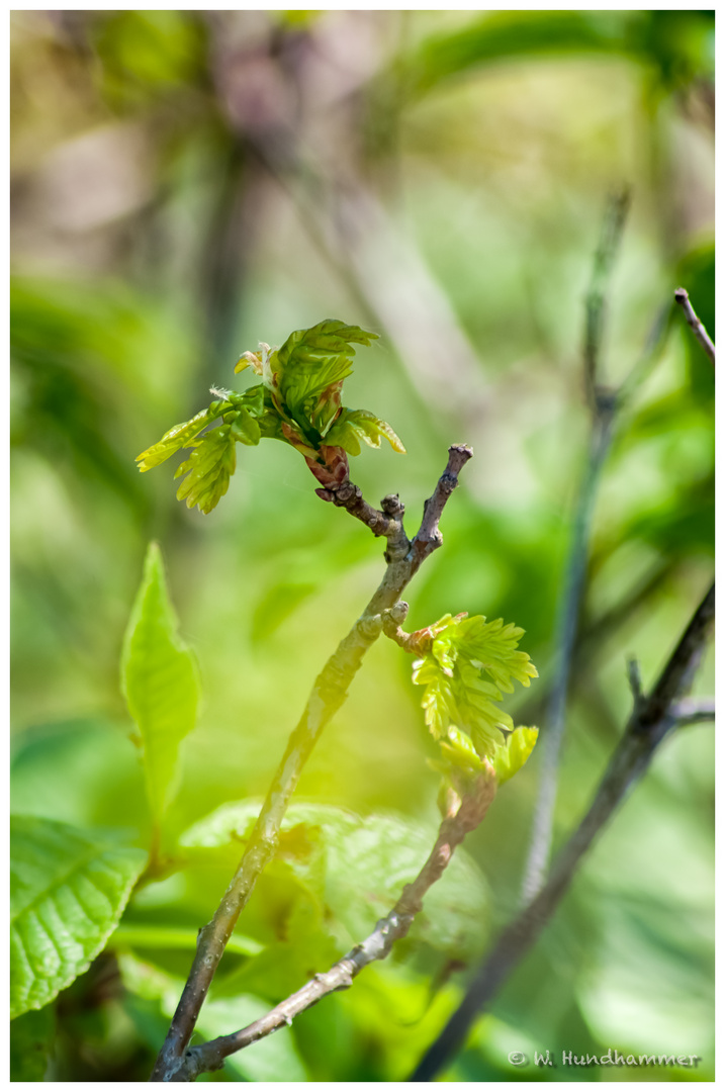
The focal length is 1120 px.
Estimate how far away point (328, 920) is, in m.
0.206
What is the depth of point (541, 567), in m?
0.311
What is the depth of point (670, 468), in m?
0.337
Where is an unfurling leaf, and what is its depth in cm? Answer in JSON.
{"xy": [159, 683], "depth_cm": 20.9}
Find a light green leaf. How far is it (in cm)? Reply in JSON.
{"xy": [364, 869], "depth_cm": 20.5}
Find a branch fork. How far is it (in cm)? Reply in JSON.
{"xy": [308, 737], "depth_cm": 16.3}
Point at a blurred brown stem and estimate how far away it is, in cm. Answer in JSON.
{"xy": [576, 544], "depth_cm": 27.7}
